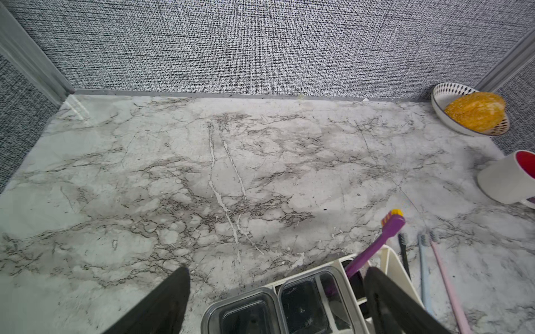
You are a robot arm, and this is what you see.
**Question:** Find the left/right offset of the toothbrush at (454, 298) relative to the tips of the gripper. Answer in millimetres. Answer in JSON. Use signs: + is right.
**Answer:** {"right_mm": 297}

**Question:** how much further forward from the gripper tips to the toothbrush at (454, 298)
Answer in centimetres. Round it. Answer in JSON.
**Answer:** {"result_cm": 12}

